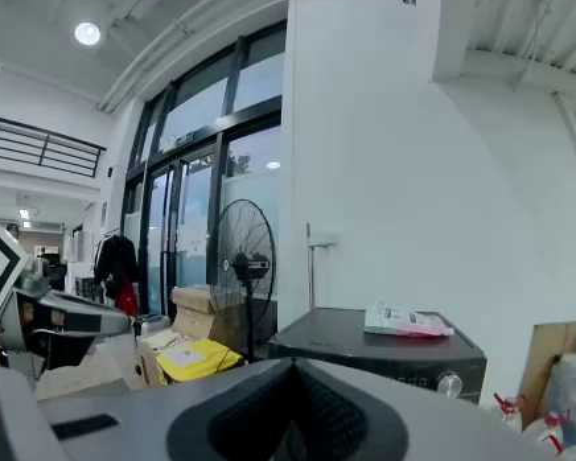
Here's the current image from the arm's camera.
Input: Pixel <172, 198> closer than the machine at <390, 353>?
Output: No
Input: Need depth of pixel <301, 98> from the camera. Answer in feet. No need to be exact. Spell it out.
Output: Five feet
